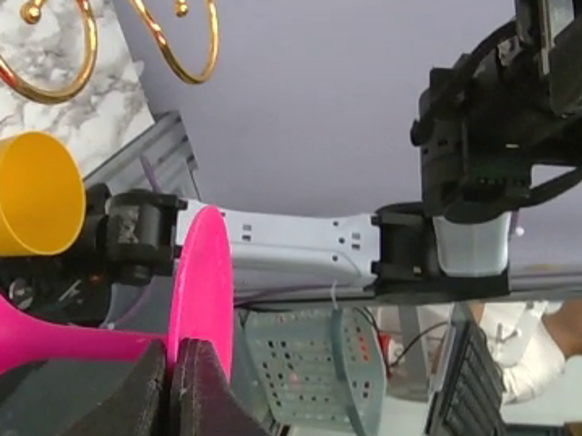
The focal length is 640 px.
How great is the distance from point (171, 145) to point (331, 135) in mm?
219

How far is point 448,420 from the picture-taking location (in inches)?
28.78

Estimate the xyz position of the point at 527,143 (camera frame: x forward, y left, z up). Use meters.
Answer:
(0.351, -0.121, 0.038)

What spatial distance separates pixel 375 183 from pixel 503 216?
0.363 m

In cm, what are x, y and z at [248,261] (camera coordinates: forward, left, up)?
(61.2, 4.2, -4.3)

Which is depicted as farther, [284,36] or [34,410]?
[284,36]

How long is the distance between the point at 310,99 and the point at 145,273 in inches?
14.21

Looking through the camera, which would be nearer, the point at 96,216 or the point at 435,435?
the point at 96,216

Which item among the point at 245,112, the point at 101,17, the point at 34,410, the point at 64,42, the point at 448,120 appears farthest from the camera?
the point at 245,112

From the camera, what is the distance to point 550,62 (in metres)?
0.224

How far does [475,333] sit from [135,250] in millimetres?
434

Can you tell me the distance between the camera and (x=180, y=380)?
111 mm

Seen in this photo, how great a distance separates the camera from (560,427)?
2.650m

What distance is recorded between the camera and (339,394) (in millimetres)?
1023

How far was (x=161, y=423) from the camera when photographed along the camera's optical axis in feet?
0.293

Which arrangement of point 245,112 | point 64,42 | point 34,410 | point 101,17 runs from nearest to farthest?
point 34,410 → point 64,42 → point 101,17 → point 245,112

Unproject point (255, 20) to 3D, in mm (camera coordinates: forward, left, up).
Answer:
(808, 47, 243)

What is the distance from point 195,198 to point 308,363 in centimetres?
32.2

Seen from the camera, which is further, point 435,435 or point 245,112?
point 245,112

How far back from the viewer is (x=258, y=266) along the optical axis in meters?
0.615

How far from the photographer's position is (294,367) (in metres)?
1.026

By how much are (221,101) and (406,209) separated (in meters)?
0.364

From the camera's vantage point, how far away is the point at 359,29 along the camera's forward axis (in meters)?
0.779
